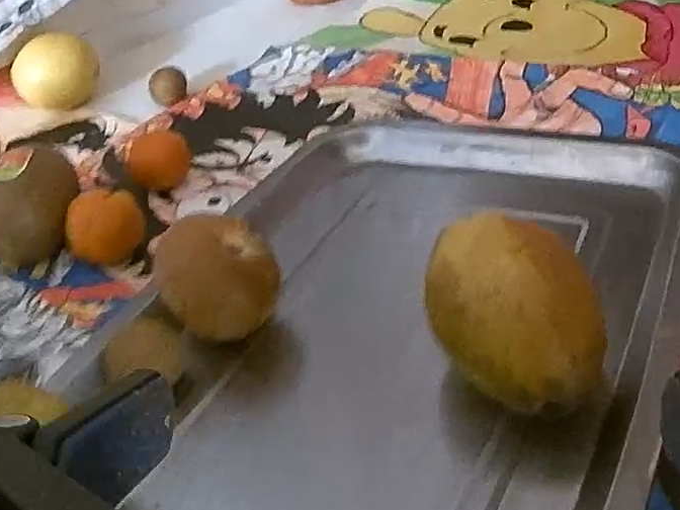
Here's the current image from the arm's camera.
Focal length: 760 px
The yellow-orange mango sits, compared with the brown round fruit located at (219,277), to the right in the photo.
Moving the brown round fruit located at (219,277) over to the tray located at (672,186) requires a horizontal shift in the frame to the right.
Against the tray located at (672,186), in depth from the camera, the yellow-orange mango is closer.
